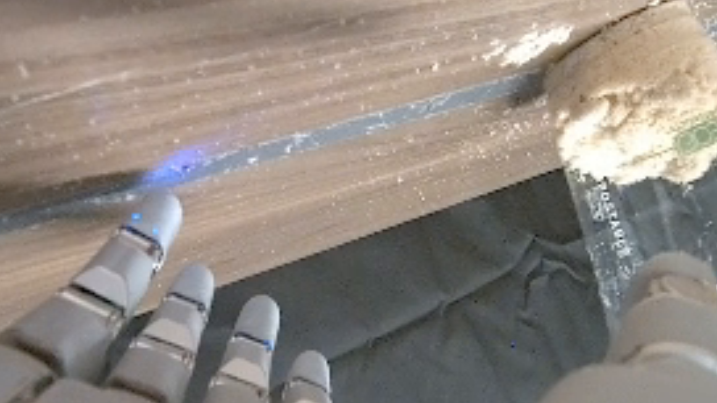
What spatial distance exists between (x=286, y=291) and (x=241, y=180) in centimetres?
27.1

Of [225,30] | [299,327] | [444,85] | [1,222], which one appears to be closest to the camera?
[225,30]

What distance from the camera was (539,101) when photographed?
329mm

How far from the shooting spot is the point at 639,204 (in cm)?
25.4

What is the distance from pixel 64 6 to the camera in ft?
0.346

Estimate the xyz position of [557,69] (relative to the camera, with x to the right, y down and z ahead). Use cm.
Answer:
(8.4, -5.1, 27.4)

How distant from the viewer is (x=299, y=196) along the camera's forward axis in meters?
0.304

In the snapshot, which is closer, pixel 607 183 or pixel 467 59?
pixel 467 59

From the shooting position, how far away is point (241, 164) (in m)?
0.221

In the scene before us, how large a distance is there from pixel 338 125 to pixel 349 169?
0.236ft

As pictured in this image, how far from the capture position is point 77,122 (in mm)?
142

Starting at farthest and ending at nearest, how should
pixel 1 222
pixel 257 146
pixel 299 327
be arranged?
pixel 299 327 → pixel 257 146 → pixel 1 222

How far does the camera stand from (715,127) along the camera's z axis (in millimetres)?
246

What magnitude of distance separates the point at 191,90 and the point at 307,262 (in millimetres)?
367

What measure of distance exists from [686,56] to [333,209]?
7.80 inches

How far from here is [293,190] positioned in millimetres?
290

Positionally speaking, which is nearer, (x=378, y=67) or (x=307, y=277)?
(x=378, y=67)

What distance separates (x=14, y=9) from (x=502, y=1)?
135 mm

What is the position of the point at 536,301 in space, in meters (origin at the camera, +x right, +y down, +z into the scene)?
(0.172, 0.094, 0.588)

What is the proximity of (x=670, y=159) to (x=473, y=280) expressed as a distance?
0.331 meters

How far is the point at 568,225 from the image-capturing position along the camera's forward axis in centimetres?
63.3

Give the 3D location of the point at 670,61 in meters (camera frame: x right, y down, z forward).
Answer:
(0.118, -0.047, 0.248)

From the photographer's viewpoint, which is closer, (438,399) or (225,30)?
(225,30)
